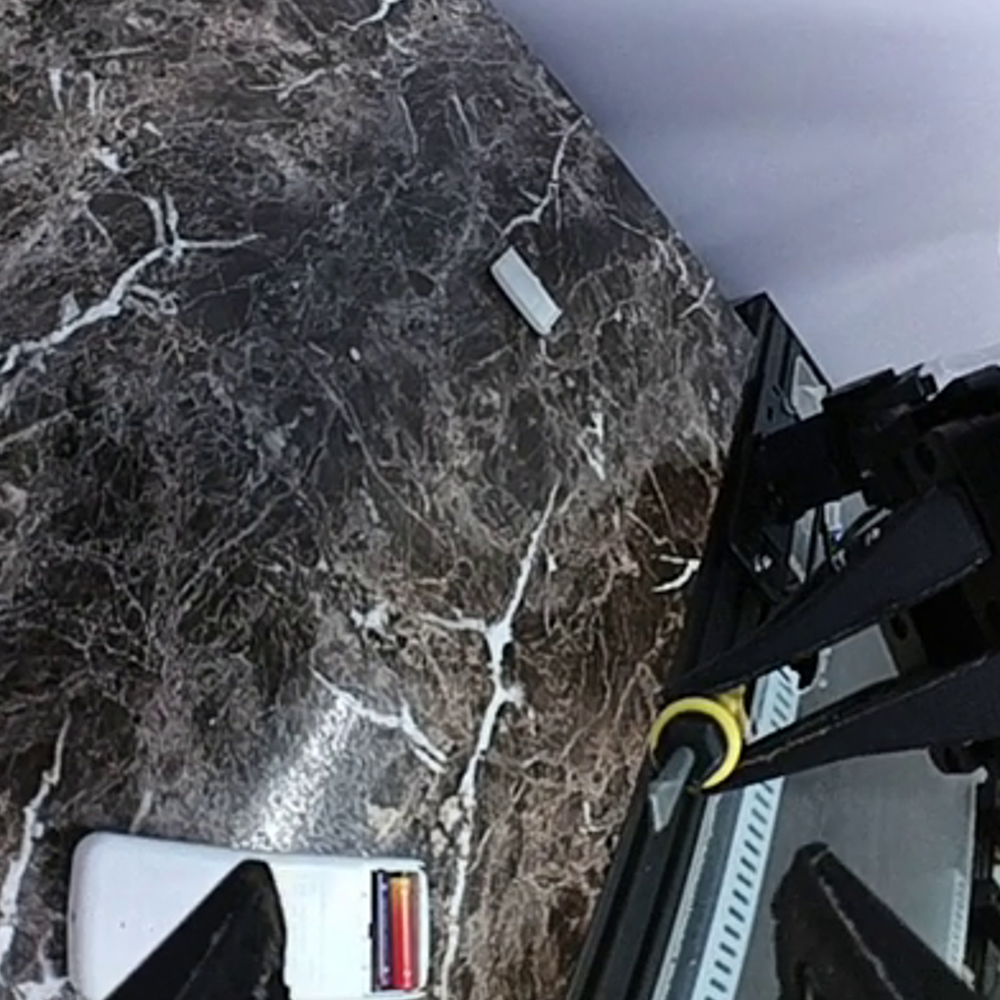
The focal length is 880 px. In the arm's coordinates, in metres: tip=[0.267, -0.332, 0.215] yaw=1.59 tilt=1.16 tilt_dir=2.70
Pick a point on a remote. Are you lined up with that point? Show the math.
Remote: pixel (141, 906)
Where the gripper would land if it went straight down: (50, 867)
Offset right in the image ~ 0.024 m
Offset up in the image ~ -0.007 m
Image right, in the arm's axes = (cos(yaw), sin(yaw)) = (cos(1.59), sin(1.59)) = (-0.019, 1.000)
Image up, in the arm's axes = (-sin(yaw), cos(yaw)) = (-1.000, -0.019)
Move = offset right * image right + offset up * image up = 0.024 * (-0.019, 1.000) + (-0.007) * (-1.000, -0.019) = (0.007, 0.024) m
Target = tip + move = (0.267, -0.332) + (0.007, 0.024) = (0.274, -0.308) m
Length of the move = sqrt(0.007**2 + 0.024**2) = 0.025 m
Lined up (within 0.02 m)? 0.025 >= 0.02, so no
